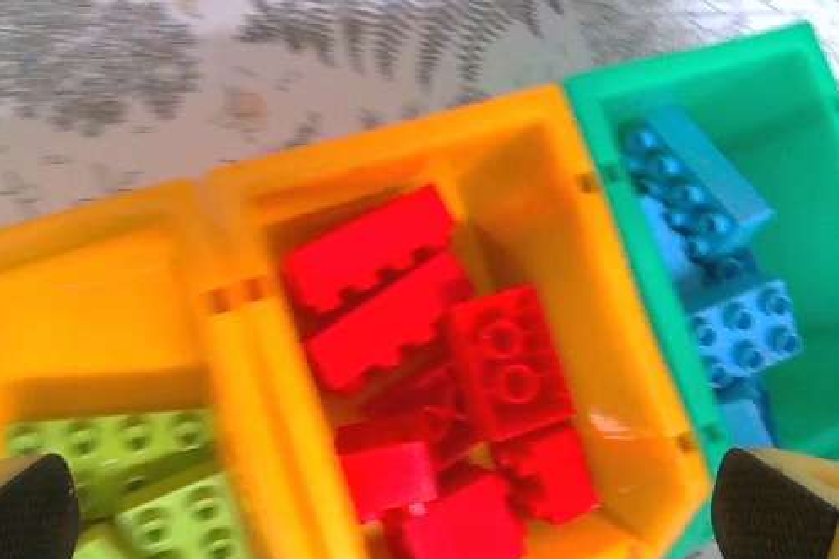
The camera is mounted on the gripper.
From the lime green lego at (113, 453), is the blue lego at (714, 208) down or up in the frame?
up
In camera terms, the target is the orange-yellow bin at (132, 301): what left/right, up/down and forward/back move should the blue lego at (714, 208) make to get there? I need it in cm.
left by 22.4cm, down by 3.5cm and back by 2.5cm
Getting the lime green lego at (113, 453) to the blue lego at (714, 208) means moving it which way on screen, right or left?
right
